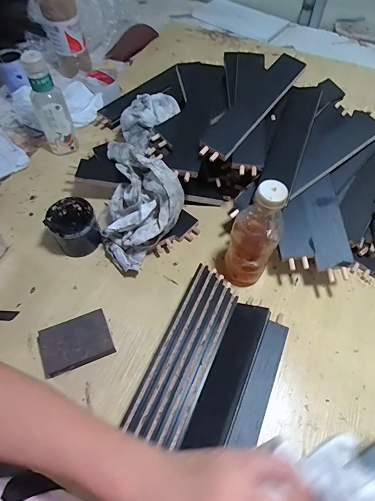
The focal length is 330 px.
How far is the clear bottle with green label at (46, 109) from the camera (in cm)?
66.9
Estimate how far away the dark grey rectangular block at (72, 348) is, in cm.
50.1
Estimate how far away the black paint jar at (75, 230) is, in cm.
58.7
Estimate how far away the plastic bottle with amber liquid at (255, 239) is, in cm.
50.6
